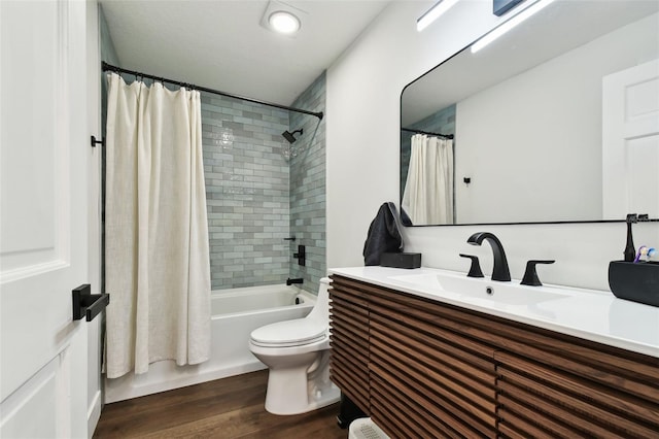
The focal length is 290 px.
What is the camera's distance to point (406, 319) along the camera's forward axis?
1.05 metres

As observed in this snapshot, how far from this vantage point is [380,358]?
1.19 m

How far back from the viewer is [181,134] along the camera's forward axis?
2154mm

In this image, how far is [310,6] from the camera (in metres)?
1.86

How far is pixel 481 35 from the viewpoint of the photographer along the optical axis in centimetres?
134

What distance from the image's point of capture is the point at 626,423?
52 cm

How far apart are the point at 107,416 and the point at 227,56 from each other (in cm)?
263

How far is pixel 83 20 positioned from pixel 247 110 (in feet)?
8.24

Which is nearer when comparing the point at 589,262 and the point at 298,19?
the point at 589,262

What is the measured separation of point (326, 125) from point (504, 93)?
1.55 m

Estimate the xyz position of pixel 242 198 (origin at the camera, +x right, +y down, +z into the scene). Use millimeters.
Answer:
(-930, -226, 3141)

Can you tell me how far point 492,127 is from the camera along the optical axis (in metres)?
1.33

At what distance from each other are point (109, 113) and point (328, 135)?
1567mm

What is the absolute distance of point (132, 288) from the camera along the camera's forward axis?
1.95 meters

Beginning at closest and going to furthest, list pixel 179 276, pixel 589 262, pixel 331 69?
pixel 589 262
pixel 179 276
pixel 331 69

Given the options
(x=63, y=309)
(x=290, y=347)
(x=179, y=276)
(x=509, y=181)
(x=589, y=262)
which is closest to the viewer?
(x=63, y=309)

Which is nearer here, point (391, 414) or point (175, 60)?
point (391, 414)

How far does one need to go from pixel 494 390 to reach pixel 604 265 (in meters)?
0.59

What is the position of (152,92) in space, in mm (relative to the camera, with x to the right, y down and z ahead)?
(-1249, -899, 2078)

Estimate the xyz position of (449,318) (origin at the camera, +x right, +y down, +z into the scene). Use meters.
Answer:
(0.36, 0.30, 0.89)

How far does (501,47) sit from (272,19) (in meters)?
1.43

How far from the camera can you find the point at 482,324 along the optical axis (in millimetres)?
791

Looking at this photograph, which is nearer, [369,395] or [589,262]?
[589,262]
